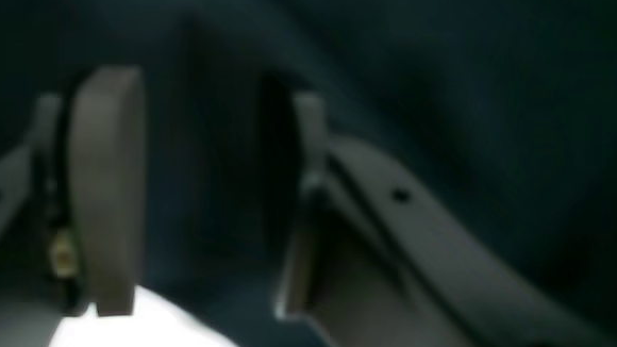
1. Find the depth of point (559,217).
7.1 in
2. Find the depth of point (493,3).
6.7 in
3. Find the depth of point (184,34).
6.4 in
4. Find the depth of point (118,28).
6.4 in
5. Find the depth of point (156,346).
8.0 in
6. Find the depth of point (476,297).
2.7 in
